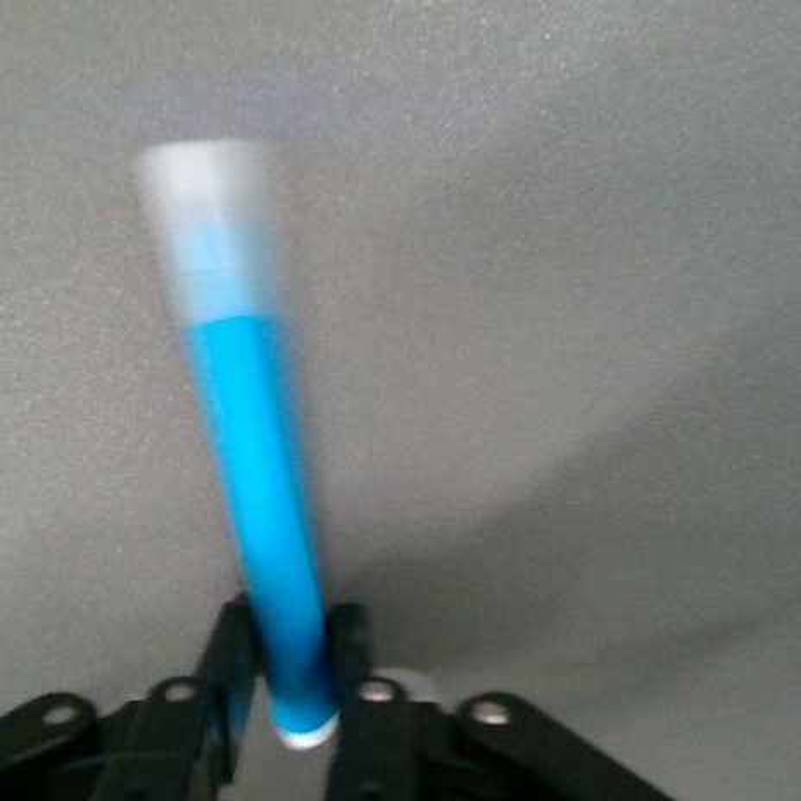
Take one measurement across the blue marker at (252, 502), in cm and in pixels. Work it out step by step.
Real size ≈ 13.4 cm
Opposite edges: (197, 142), (290, 745)
Size in pixels = √((290 - 197)² + (745 - 142)²) = 610 px
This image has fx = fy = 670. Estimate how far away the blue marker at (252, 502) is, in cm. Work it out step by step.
Depth = focal length × real size / size in pixels = 670 × 13.4 / 610 = 14.7 cm
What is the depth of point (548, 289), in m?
0.14
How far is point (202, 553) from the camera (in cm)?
15.4
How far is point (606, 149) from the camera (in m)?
0.14
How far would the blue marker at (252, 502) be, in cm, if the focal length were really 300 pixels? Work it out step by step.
Depth = focal length × real size / size in pixels = 300 × 13.4 / 610 = 6.6 cm
